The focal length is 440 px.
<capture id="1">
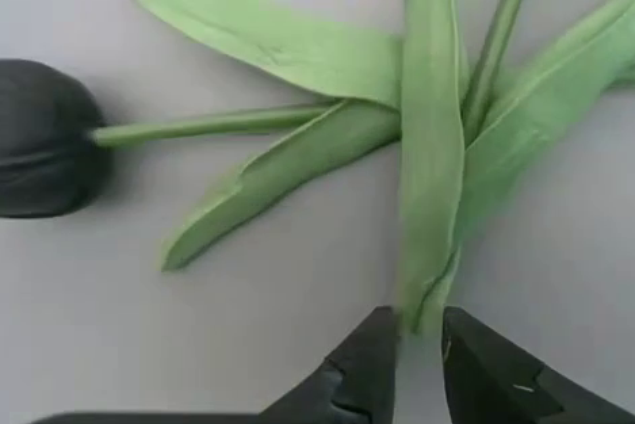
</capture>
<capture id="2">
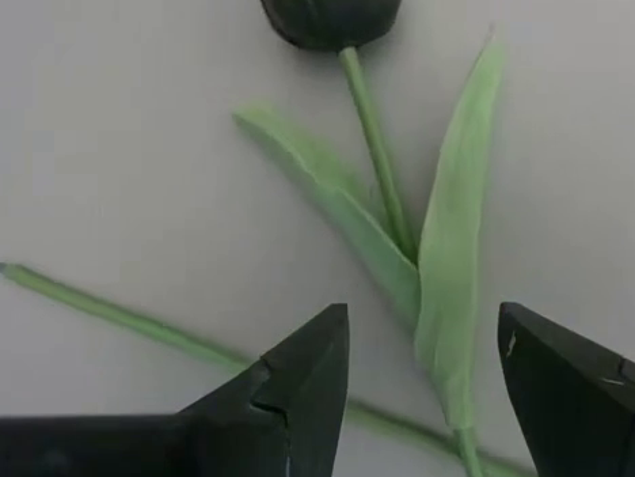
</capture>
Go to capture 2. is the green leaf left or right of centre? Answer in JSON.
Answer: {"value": "right"}
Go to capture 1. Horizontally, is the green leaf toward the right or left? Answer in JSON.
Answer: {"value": "right"}
